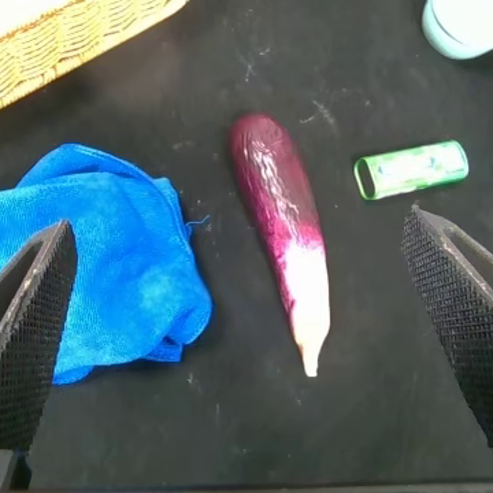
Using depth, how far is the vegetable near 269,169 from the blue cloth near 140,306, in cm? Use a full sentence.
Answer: The distance separating the vegetable near 269,169 and the blue cloth near 140,306 is roughly 11.8 cm.
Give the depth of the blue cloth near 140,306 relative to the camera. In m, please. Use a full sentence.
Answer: Looking through the camera, the blue cloth near 140,306 is about 0.233 m away.
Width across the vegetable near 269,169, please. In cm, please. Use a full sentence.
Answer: The width of the vegetable near 269,169 is 3.4 cm.
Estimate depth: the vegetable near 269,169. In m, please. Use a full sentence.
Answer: The depth of the vegetable near 269,169 is 0.278 m.
